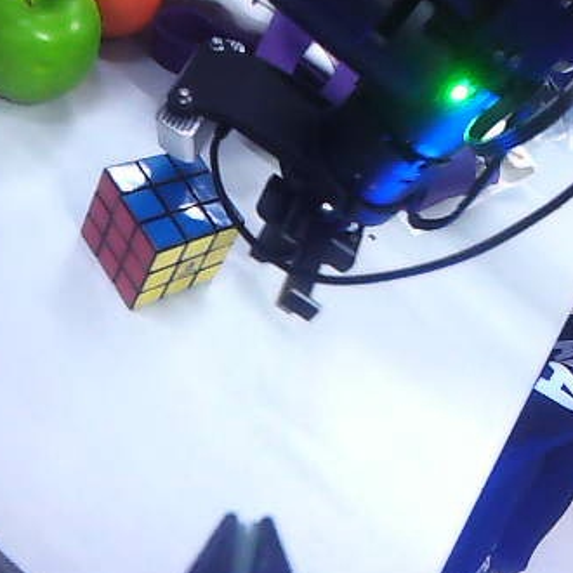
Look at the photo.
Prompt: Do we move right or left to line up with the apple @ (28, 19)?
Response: left

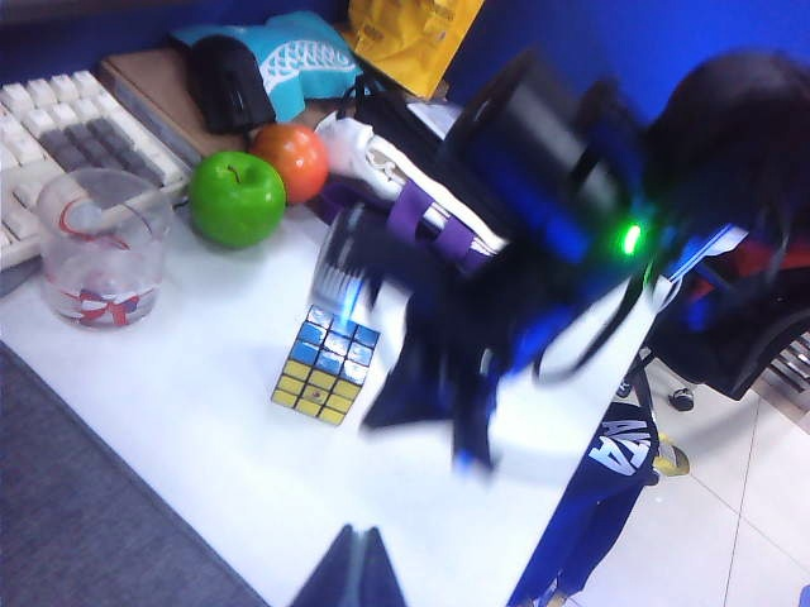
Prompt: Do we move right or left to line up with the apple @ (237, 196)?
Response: left

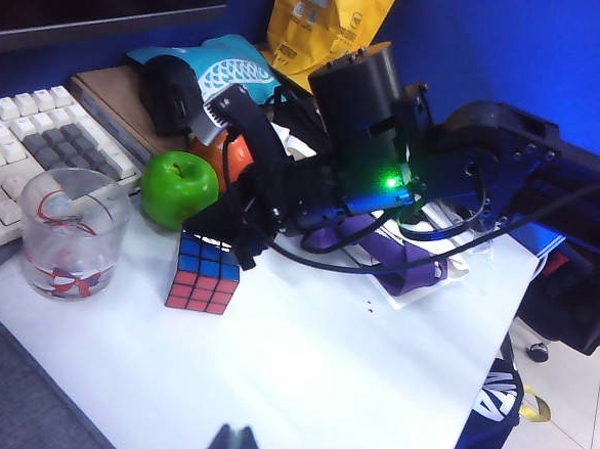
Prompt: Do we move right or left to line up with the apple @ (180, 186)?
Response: left

